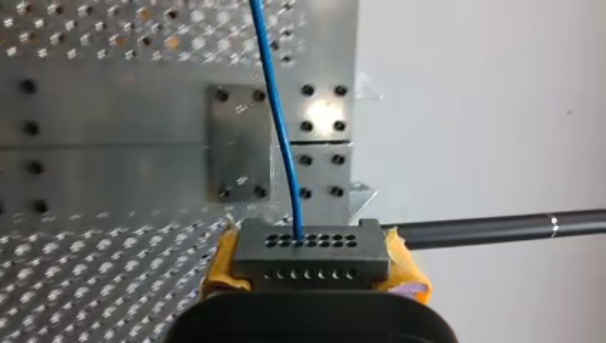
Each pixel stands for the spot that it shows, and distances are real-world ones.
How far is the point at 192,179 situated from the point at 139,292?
107 millimetres

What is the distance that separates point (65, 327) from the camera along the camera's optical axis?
0.360m

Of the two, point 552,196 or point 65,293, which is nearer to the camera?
point 65,293

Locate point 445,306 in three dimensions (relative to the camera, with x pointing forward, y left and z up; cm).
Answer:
(48.3, -15.7, -13.7)

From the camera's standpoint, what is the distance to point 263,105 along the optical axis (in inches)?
14.08

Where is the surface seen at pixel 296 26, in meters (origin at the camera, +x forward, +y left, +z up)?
(0.355, 0.007, 0.130)

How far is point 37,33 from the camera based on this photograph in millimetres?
313

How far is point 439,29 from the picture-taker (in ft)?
1.298

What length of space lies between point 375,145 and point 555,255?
264mm

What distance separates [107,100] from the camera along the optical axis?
0.333 meters

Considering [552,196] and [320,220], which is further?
[552,196]

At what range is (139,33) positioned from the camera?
329 mm

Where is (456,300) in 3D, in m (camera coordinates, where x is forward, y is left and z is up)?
(0.484, -0.170, -0.131)

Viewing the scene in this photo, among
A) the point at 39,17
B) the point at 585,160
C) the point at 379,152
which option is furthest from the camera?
the point at 585,160

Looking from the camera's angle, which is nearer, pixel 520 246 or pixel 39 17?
pixel 39 17

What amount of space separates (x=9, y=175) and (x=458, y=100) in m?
0.393

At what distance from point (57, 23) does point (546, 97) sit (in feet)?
1.478

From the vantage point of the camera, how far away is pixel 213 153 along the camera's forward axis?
357 mm

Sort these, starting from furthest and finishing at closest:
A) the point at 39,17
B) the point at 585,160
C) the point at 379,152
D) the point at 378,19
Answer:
the point at 585,160, the point at 379,152, the point at 378,19, the point at 39,17

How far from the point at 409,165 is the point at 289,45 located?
0.174 meters

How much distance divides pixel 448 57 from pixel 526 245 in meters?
0.238

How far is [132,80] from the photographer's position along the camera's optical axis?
1.097 feet

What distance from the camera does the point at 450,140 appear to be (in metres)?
0.436
